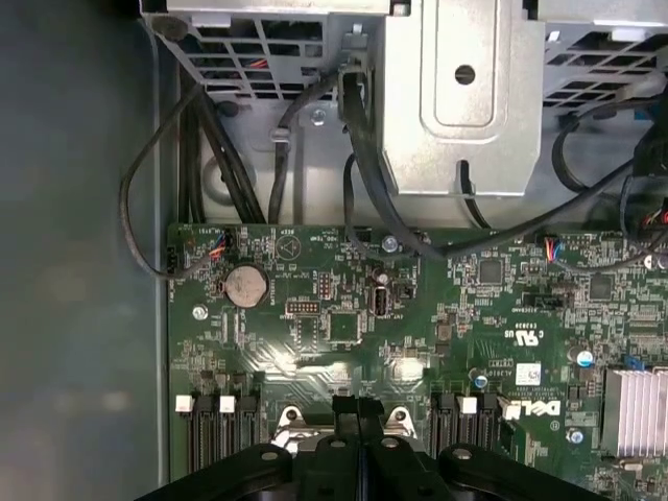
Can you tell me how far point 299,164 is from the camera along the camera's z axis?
221 mm

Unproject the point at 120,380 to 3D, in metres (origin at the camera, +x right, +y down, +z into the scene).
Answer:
(-0.087, 0.051, 0.168)

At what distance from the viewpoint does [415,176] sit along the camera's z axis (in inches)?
4.92

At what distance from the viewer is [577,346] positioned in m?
0.21

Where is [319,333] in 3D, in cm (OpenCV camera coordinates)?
(-0.7, 4.0, 21.2)

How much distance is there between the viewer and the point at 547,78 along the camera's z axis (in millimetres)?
172

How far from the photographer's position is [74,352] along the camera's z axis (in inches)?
5.35

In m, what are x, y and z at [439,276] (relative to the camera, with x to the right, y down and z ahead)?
(0.054, 0.010, 0.212)

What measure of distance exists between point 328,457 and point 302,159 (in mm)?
155

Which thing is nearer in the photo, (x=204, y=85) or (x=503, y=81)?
(x=503, y=81)

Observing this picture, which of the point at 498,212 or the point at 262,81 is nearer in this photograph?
the point at 262,81

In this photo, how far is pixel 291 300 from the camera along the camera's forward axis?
0.21 meters

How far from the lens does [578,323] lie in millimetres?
215

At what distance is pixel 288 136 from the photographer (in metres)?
0.22

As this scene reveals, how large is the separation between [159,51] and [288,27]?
0.308ft

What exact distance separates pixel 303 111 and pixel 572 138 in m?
0.15

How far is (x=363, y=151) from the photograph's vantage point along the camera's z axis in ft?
0.43

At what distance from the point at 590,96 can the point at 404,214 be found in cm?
10.3

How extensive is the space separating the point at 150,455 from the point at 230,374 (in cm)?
5.2

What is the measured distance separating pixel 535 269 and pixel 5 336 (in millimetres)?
218

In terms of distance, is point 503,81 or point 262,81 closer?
point 503,81

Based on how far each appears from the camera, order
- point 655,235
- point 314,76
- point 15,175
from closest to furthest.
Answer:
1. point 15,175
2. point 314,76
3. point 655,235

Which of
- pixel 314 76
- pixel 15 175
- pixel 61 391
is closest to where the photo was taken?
pixel 15 175
